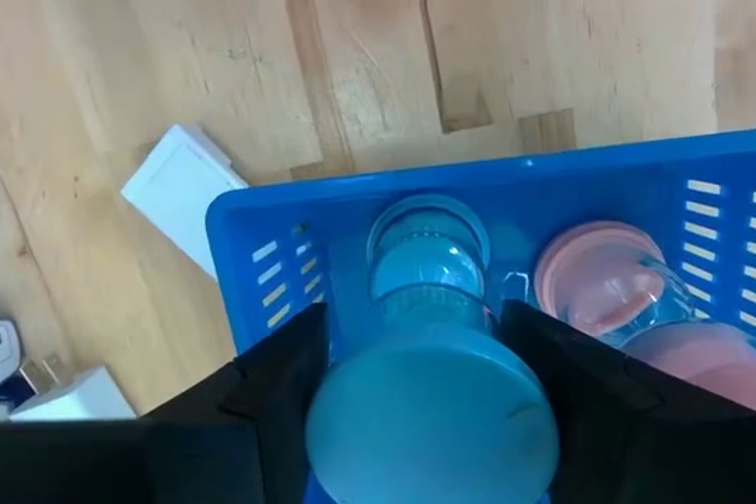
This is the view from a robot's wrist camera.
### Looking at a transparency of this image from its reverse side, is the white charger plug located at column 74, row 395 to the right or left?
right

### Would a gripper nudging the flat white rectangular block located at column 186, row 195 straight to the image's vertical midline push it right or left?
right

